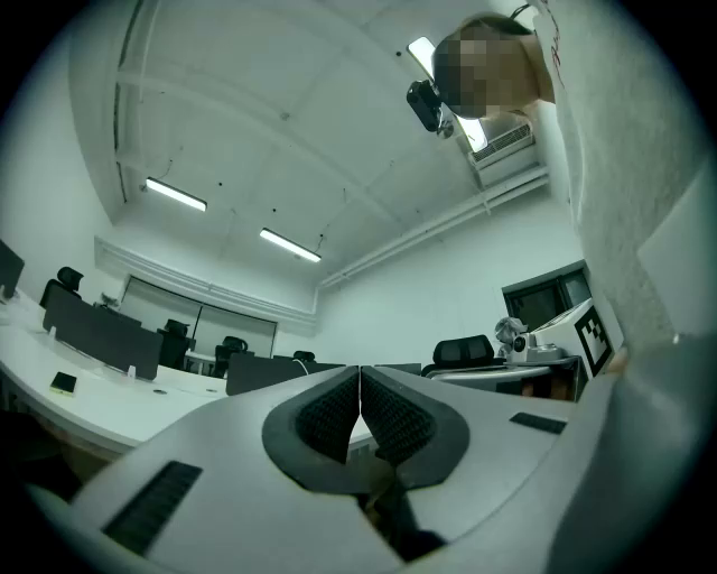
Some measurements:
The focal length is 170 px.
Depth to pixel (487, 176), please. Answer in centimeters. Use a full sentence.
Along the camera's viewing axis, pixel (487, 176) is 170.1 centimeters out.
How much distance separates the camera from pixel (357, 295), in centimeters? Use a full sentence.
Measured from the camera, pixel (357, 295) is 354.7 centimeters away.
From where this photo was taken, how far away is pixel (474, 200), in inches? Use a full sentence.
The z-distance from the camera to pixel (474, 200) is 74.9 inches.
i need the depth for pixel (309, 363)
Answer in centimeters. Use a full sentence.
The estimated depth of pixel (309, 363) from the camera is 102.0 centimeters.
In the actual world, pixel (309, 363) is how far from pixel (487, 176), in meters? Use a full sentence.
Going straight from pixel (309, 363) to pixel (487, 176) covers 2.905 meters.
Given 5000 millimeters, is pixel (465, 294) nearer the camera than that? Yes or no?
Yes
